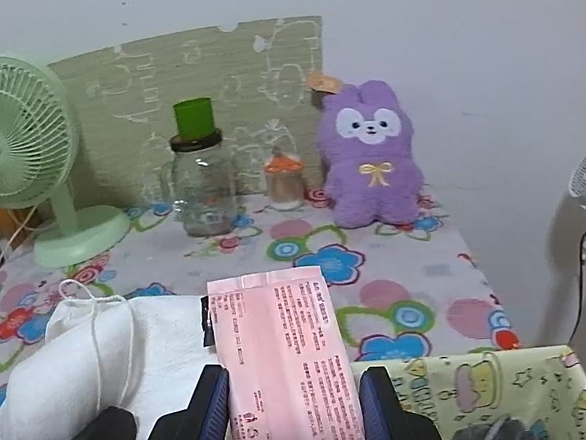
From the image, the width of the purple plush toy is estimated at 4.7 inches.
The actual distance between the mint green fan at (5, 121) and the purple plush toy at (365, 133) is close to 18.5 inches.
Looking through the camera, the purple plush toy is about 22.0 inches away.
